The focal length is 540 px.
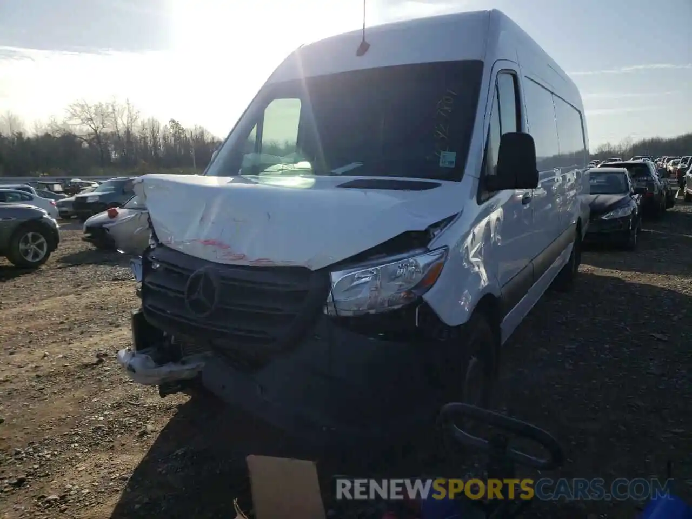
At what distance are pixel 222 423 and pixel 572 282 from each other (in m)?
5.51

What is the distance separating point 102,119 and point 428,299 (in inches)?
3293

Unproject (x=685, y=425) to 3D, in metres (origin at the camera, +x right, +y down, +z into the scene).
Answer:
(2.27, 1.11, 3.60)

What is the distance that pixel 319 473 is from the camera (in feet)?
9.87

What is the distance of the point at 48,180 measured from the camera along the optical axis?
48375 millimetres

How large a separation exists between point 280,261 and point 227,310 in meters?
0.37

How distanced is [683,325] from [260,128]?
4.90m

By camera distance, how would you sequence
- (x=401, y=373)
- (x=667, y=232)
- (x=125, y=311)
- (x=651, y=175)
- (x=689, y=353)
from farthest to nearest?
(x=651, y=175) → (x=667, y=232) → (x=125, y=311) → (x=689, y=353) → (x=401, y=373)

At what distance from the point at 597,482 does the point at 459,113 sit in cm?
224

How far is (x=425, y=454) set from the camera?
10.3 feet

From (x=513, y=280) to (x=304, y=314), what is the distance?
1959 mm

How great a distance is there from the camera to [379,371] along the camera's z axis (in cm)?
231

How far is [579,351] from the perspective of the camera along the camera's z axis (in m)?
5.07

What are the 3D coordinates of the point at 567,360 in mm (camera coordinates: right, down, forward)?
(1992, 912, 4844)

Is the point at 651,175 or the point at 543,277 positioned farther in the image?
the point at 651,175

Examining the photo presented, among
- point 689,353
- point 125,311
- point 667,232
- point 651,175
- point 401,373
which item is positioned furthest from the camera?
point 651,175

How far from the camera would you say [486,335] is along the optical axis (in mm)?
3064

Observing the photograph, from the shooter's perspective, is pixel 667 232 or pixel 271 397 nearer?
pixel 271 397

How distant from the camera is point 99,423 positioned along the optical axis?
376 centimetres

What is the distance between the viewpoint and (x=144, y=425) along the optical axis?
372 cm

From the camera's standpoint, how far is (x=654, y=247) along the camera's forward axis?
11.3m

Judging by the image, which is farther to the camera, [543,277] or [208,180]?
[543,277]

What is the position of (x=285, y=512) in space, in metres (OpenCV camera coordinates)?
(-0.26, 1.09, 2.33)
